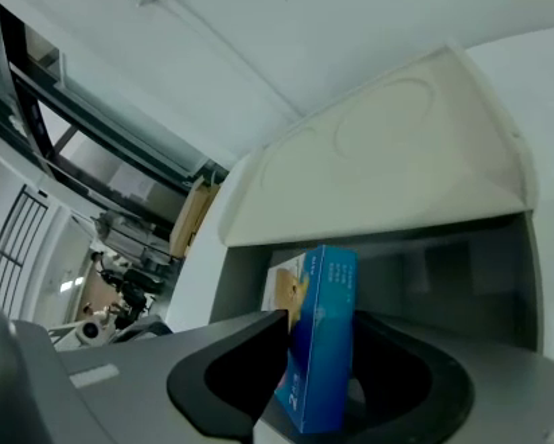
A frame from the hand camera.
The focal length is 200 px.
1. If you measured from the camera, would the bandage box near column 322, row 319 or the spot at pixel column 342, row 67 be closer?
bandage box near column 322, row 319
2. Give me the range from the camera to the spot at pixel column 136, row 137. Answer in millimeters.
1298
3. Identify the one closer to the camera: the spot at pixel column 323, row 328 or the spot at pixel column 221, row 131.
spot at pixel column 323, row 328
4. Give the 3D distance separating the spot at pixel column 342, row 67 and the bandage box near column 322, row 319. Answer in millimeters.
464
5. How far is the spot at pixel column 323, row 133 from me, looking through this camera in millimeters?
171
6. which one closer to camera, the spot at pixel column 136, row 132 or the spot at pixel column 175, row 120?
spot at pixel column 175, row 120
